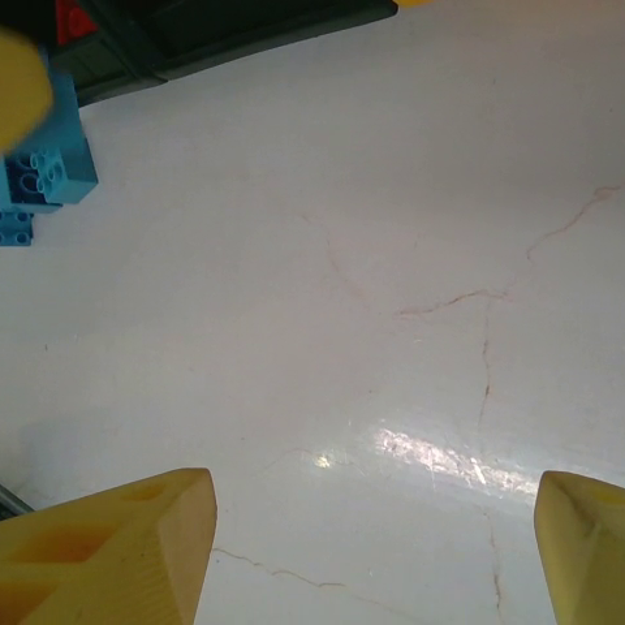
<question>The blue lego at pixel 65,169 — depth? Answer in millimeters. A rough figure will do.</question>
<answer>302</answer>
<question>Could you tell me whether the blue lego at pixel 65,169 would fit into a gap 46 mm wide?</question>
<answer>Yes</answer>
